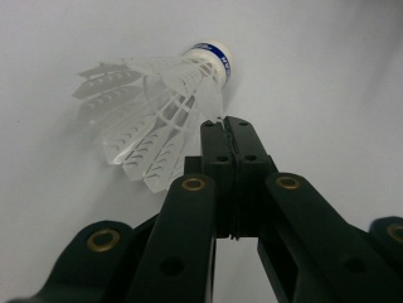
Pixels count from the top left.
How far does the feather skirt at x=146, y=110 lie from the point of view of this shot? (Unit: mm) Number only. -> 123
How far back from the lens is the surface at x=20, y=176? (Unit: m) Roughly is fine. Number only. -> 0.13
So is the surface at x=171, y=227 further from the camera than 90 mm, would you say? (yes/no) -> no
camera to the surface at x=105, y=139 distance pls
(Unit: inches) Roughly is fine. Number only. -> 5
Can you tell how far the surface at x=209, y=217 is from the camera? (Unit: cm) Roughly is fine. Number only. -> 6
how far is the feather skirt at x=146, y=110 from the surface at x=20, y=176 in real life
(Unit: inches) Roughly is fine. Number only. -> 3
